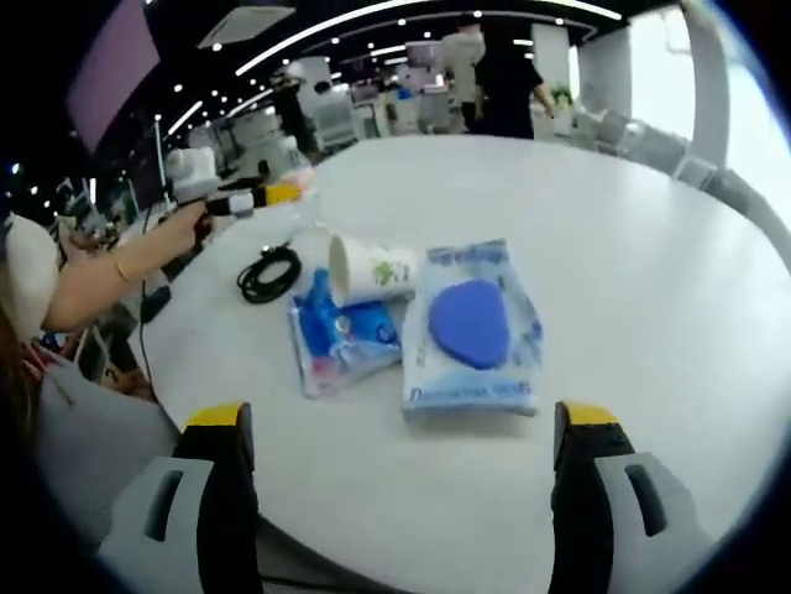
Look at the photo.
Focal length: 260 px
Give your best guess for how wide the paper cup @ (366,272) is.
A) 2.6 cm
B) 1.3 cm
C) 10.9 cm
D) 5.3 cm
D
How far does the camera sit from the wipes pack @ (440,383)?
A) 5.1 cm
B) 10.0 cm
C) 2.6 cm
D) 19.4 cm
D
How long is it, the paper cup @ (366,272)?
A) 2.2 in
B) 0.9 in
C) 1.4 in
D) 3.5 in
D
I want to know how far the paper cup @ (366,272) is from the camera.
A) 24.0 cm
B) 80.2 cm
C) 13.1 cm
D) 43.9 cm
A
